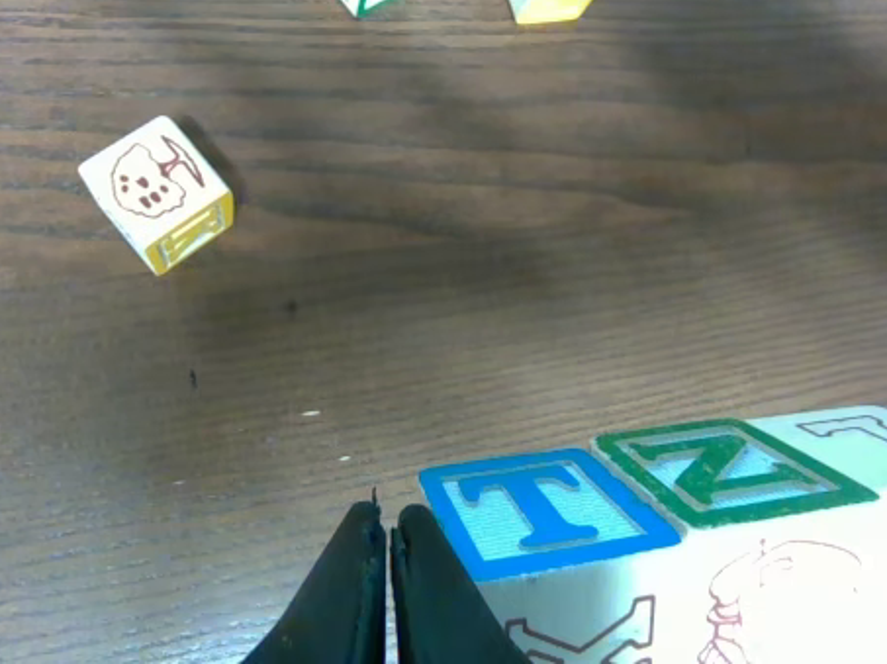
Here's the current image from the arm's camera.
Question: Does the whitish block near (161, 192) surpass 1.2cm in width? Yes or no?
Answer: Yes

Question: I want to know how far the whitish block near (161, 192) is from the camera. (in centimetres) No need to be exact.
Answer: 18

